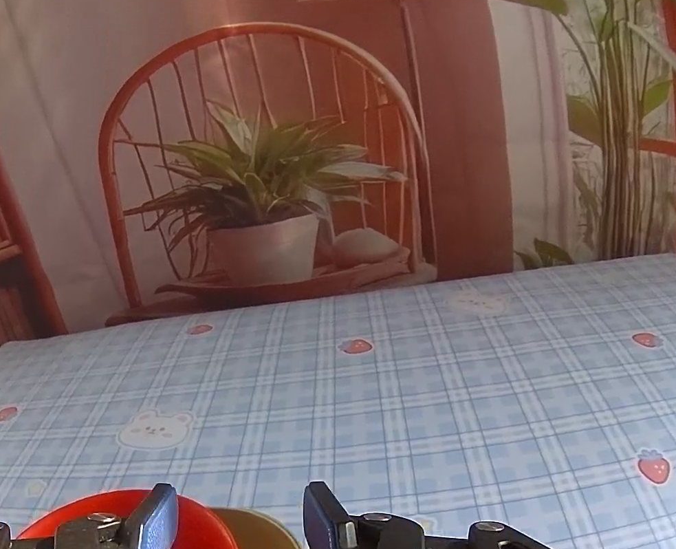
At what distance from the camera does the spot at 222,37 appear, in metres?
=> 0.548
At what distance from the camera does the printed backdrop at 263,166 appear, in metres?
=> 0.614
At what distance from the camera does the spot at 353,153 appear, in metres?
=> 0.616
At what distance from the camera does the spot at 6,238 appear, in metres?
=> 0.615
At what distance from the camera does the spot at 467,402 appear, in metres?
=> 0.362
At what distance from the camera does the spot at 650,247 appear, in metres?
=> 0.663
